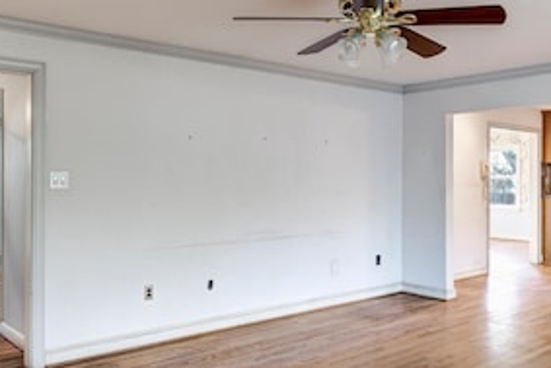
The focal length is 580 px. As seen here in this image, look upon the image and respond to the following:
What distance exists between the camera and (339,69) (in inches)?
223

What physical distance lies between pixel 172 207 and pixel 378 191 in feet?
8.13

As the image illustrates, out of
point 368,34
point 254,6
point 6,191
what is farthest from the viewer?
point 6,191

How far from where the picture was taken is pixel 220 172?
5353 millimetres

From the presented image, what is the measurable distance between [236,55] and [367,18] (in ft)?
8.52

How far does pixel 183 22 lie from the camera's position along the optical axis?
4241mm

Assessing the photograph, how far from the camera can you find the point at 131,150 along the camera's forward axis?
16.0 ft

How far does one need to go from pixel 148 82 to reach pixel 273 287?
2.22 m

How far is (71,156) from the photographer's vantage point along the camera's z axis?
4.63m

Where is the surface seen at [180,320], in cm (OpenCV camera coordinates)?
(-76, 114, 515)

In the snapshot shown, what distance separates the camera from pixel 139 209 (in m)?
4.93

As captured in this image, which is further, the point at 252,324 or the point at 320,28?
the point at 252,324

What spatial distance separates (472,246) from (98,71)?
5.17 metres

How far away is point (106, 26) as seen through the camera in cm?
444

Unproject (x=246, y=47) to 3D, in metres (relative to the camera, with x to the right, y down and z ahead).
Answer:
(-0.21, -1.14, 4.90)

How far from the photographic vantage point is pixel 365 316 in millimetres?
5681

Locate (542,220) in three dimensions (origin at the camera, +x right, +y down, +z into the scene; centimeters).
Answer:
(407, 57, 831)

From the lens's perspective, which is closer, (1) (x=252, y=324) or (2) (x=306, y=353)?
(2) (x=306, y=353)

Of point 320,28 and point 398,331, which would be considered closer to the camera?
point 320,28

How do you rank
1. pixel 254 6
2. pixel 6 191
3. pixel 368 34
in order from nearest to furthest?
pixel 368 34 → pixel 254 6 → pixel 6 191

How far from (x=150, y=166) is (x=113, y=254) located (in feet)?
2.43

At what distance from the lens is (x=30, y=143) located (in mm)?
4558

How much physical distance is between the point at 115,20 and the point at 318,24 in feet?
4.63
